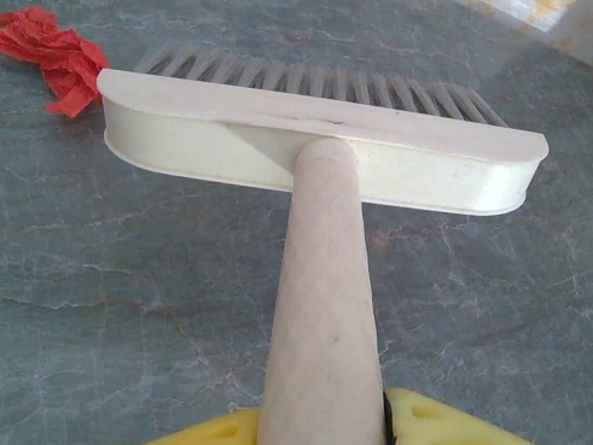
<question>Who's farther from the camera here, the brush at 320,165 or point 418,98?</question>
<answer>Point 418,98.</answer>
<question>Which has the larger depth value, point 342,13 or point 65,146?</question>
<answer>Point 342,13.</answer>
<question>Tell me if point 552,282 is beyond 700 mm from the camera.</question>
<answer>Nope.</answer>
<question>What's the range from the camera to point 193,437, in mm?</question>
<answer>79 mm.</answer>
